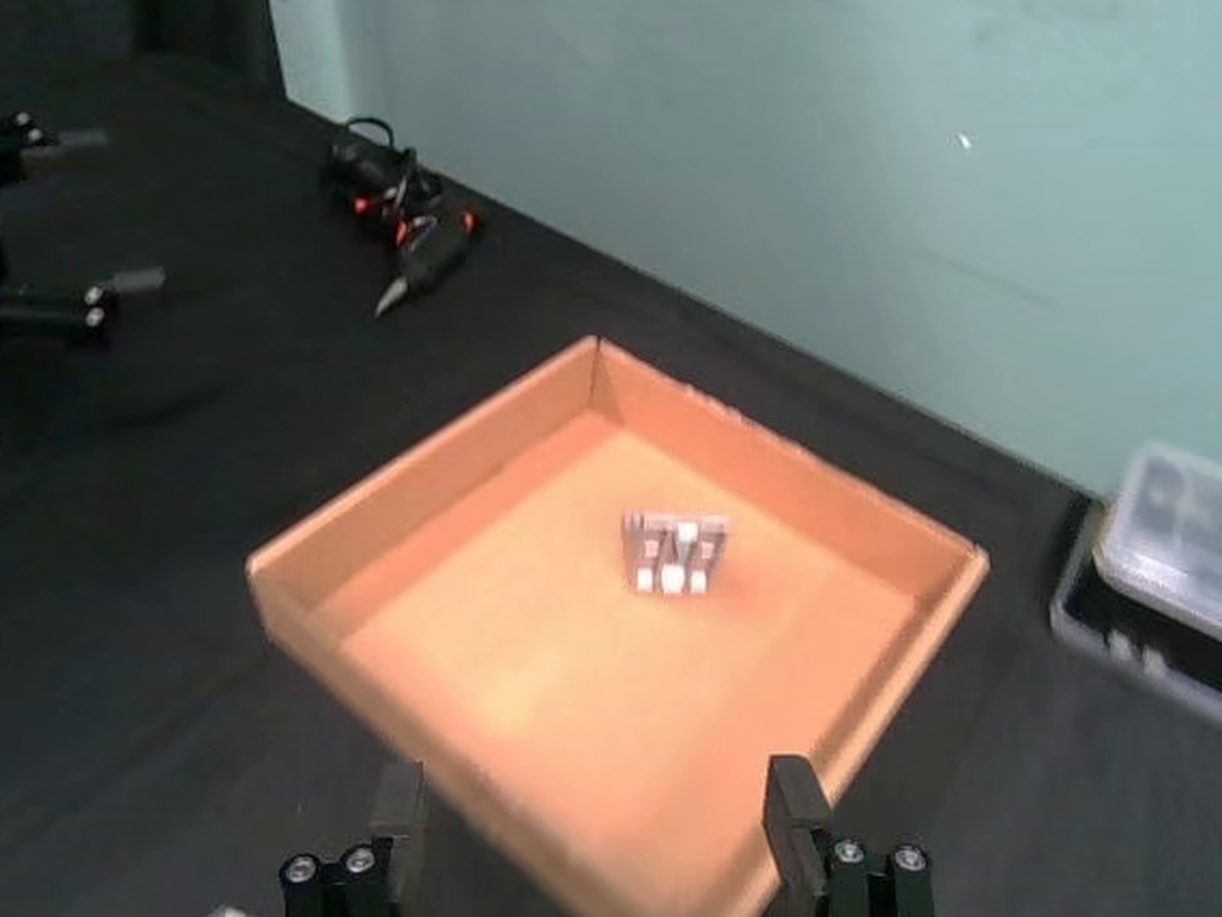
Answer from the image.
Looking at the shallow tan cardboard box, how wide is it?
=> 20.0 centimetres, roughly.
